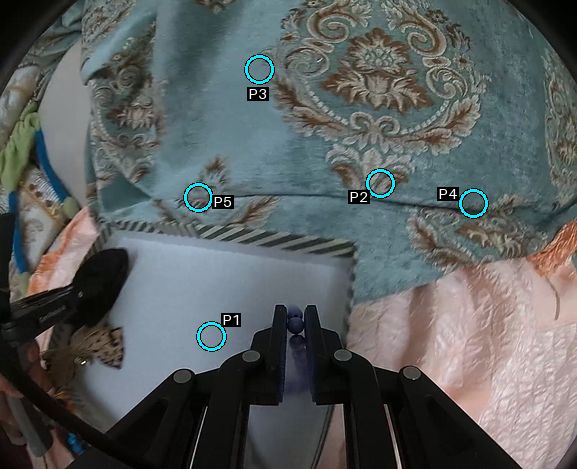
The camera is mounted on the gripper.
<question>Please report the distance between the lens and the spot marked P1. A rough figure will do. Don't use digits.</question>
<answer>Seven inches</answer>
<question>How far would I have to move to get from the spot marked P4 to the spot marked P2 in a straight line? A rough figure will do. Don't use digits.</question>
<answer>Four inches</answer>
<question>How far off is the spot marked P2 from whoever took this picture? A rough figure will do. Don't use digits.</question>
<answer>Seven inches</answer>
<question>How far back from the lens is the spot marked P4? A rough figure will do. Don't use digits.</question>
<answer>Seven inches</answer>
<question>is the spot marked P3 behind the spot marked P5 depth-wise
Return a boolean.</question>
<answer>False</answer>
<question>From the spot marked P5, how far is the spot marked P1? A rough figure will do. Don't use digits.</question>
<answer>Six inches</answer>
